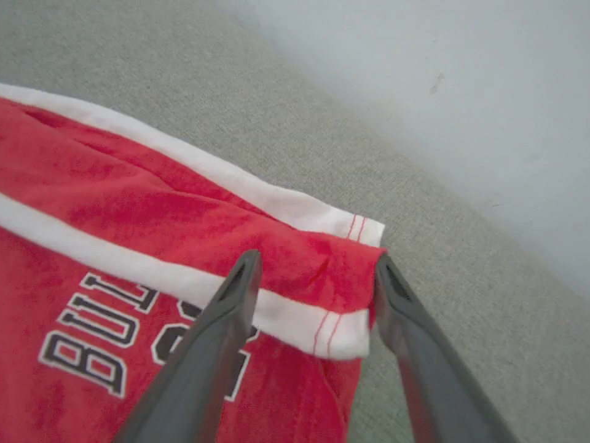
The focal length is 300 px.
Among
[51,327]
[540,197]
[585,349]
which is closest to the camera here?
[51,327]

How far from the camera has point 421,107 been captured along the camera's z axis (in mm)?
288

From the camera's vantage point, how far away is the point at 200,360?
2.65 inches

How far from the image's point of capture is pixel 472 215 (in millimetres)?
203

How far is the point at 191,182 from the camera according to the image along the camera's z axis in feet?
0.498

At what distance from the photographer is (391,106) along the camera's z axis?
0.312 meters

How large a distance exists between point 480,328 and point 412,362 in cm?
11.7

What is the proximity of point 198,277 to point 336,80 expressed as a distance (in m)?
0.300

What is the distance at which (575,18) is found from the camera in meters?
0.170

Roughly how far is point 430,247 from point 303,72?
11.21 inches

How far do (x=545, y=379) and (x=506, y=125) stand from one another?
7.73 inches

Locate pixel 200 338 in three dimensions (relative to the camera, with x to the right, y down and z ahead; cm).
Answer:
(-2.2, 2.7, 7.3)

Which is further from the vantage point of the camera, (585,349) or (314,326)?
(585,349)

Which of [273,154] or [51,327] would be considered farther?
[273,154]

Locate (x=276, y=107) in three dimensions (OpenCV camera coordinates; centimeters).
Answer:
(-1.2, -8.0, 21.2)

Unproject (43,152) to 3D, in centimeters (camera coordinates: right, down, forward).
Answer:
(-10.9, -3.0, 13.5)

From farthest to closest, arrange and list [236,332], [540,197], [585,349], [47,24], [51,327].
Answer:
[540,197] → [47,24] → [585,349] → [51,327] → [236,332]

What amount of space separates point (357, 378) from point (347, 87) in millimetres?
304

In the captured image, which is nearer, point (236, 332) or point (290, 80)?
point (236, 332)

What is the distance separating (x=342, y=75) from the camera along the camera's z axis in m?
0.331

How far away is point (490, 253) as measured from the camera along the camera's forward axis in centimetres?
18.7

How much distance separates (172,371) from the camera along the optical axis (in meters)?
0.064

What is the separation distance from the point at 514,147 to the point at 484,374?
202 millimetres
